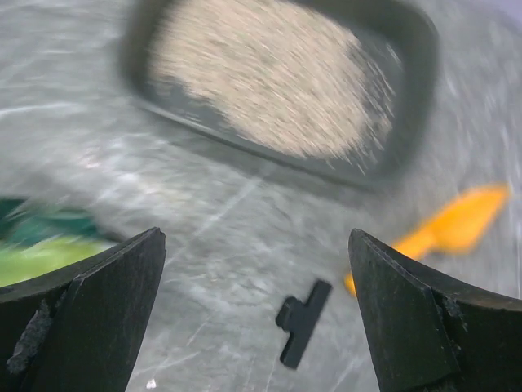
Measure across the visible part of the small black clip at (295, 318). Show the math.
Real size ≈ 4.2 cm
Endpoints: (279, 312), (314, 327)
Size in pixels = √((314 - 279)² + (327 - 312)²) = 38 px
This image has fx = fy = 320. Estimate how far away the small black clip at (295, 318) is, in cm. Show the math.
Depth = focal length × real size / size in pixels = 320 × 4.2 / 38 = 35.4 cm
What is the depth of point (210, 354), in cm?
34.2
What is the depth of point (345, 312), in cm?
37.2
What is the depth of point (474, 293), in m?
0.076
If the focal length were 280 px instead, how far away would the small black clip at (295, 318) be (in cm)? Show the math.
Depth = focal length × real size / size in pixels = 280 × 4.2 / 38 = 30.9 cm
